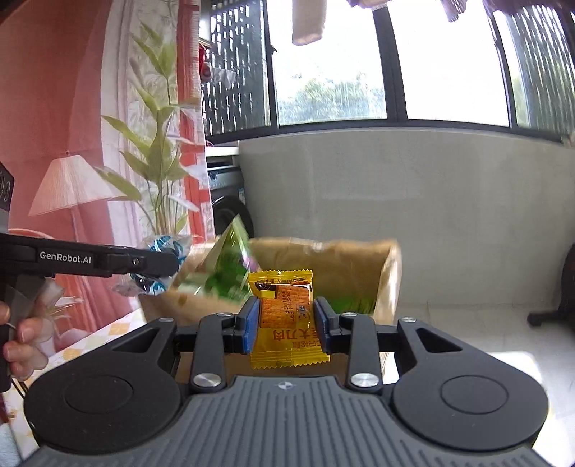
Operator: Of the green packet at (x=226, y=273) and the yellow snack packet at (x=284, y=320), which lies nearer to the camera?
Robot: the yellow snack packet
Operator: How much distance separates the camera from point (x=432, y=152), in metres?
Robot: about 1.142 metres
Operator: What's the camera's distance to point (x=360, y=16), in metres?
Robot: about 1.140 metres
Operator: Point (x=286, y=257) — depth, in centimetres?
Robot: about 40.3 centimetres
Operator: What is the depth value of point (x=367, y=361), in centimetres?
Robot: about 6.5 centimetres
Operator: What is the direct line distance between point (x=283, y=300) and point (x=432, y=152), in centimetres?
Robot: about 132.3 centimetres
